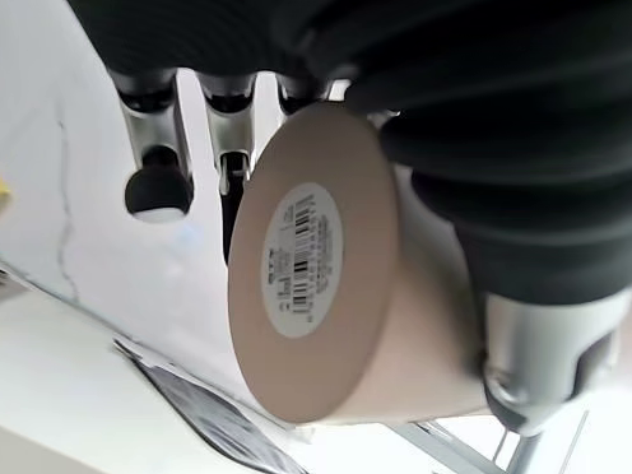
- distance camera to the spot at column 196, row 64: 8.5 cm.
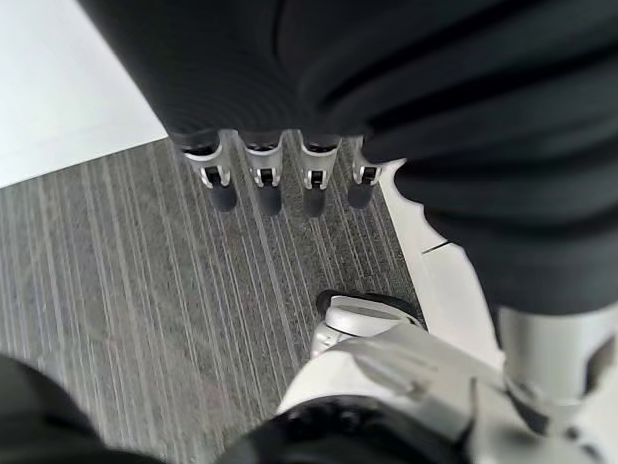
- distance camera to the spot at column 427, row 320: 59.5 cm.
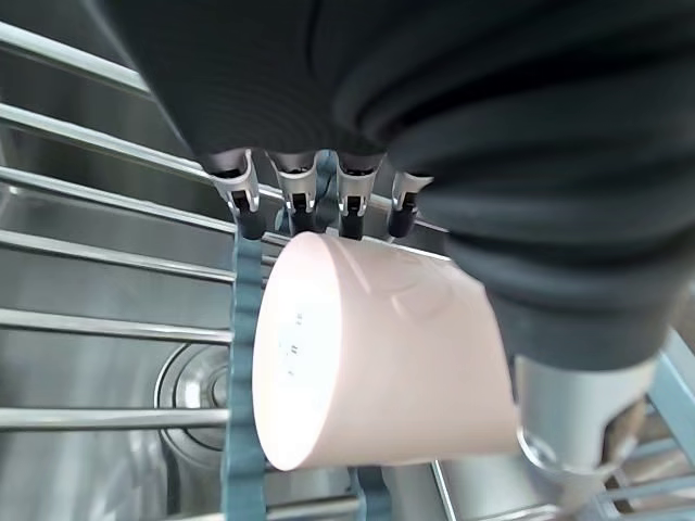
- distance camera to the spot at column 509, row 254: 6.0 cm.
